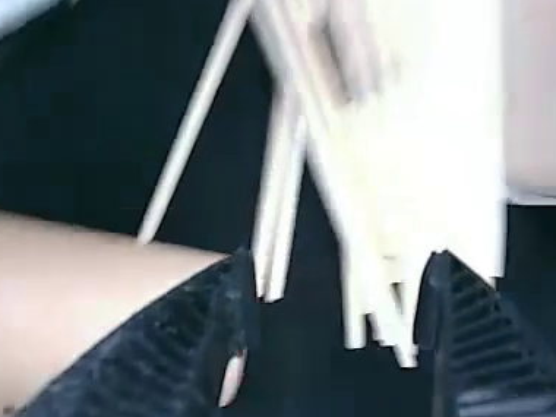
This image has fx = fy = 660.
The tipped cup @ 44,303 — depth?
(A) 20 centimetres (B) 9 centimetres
A
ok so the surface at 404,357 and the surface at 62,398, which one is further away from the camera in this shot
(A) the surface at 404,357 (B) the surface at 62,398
A
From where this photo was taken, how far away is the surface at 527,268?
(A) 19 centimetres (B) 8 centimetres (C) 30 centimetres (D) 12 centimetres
C
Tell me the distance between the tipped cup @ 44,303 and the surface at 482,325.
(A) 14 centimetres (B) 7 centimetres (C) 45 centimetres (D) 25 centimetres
A
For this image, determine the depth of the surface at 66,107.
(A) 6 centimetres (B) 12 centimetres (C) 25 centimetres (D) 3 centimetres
C
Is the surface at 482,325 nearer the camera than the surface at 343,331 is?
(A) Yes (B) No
A
